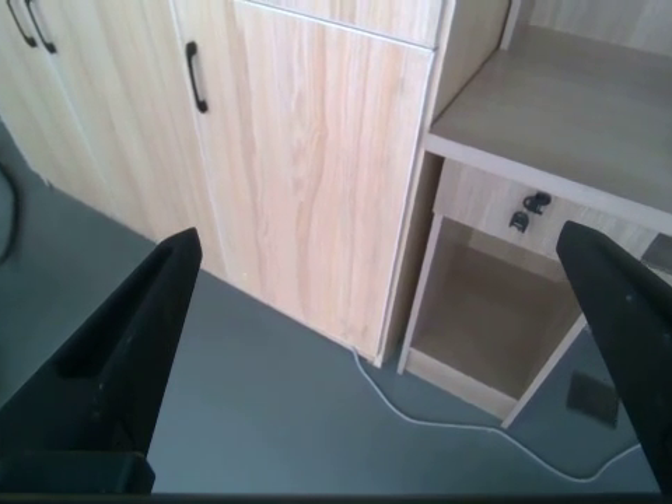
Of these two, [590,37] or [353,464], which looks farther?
[353,464]

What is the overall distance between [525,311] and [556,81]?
54.5 centimetres

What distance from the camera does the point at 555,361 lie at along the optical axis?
80.4 cm

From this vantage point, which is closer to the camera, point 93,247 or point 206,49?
point 206,49

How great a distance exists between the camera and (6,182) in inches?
56.50

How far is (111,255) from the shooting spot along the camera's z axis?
1.264m

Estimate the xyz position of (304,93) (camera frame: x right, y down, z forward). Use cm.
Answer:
(-4.6, -23.3, 68.2)

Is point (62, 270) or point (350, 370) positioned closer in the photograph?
point (350, 370)

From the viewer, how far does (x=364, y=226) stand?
0.787 m

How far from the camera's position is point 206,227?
103.9 centimetres

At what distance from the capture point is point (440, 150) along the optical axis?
62.5 cm

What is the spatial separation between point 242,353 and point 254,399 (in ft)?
0.391

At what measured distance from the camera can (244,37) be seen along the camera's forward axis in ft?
2.221

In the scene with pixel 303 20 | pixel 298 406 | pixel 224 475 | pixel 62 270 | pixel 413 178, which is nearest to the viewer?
pixel 303 20

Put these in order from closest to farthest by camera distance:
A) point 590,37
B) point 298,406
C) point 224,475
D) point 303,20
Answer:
point 303,20 < point 590,37 < point 224,475 < point 298,406

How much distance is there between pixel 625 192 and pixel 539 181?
96mm

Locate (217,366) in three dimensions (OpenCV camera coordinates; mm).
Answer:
(-277, 270, 1078)

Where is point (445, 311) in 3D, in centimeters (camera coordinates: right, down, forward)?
(25.5, 14.0, 106.6)

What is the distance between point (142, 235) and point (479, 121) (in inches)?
39.78

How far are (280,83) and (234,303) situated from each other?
652mm

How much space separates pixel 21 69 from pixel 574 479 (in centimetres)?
149.4

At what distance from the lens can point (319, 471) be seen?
3.089ft

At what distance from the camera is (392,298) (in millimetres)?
877
